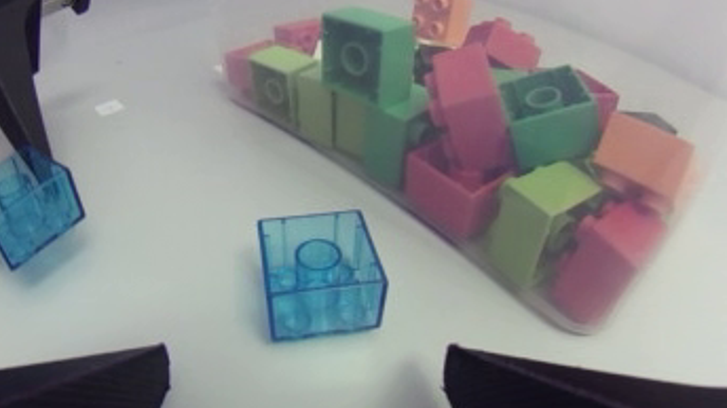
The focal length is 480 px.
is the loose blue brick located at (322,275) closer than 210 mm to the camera yes
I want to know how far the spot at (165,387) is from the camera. around 103 mm
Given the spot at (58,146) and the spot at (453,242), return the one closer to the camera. the spot at (453,242)
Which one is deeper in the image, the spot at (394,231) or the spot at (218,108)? the spot at (218,108)
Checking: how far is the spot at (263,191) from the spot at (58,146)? around 124 mm
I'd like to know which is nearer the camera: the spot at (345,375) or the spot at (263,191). the spot at (345,375)
